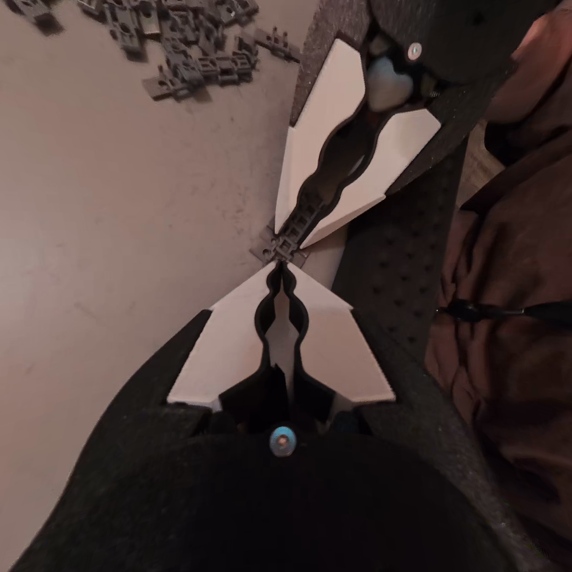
Q1. How far is pixel <170, 231> from me, looking through this camera? (in millimeters) No need to be exact. Number only.
A1. 148

Q2. is pixel <102, 311> behind pixel <147, 500> depth-wise
Return a boolean.
A2. True

Q3. Determine whether pixel <542, 262> is positioned farther from the camera than pixel <11, 320>. Return a boolean.
A3. True

Q4. What distance separates pixel <372, 67> from the camera? (in millimeters) No need to be exact. Number only.
A4. 130

